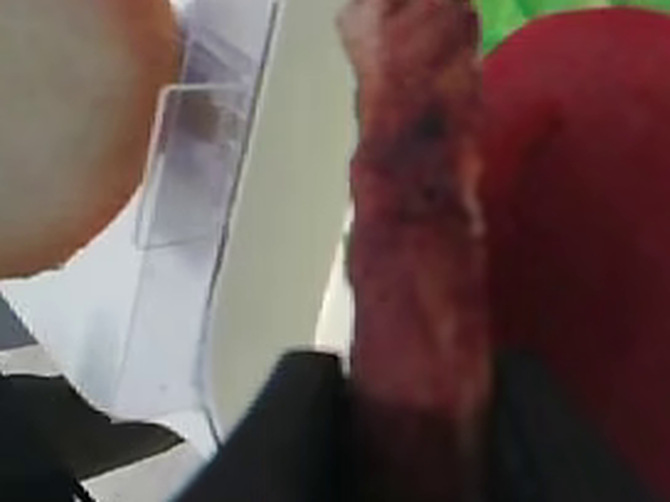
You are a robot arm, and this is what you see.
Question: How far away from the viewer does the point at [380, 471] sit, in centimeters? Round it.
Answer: 11cm or so.

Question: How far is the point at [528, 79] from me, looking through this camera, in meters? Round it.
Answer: Maybe 0.17m.

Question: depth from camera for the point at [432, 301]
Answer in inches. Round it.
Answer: It's about 4in away.

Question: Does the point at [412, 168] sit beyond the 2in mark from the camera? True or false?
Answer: true

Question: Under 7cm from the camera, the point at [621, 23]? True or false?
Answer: false

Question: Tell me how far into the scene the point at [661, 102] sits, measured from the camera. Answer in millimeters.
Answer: Roughly 151mm from the viewpoint.

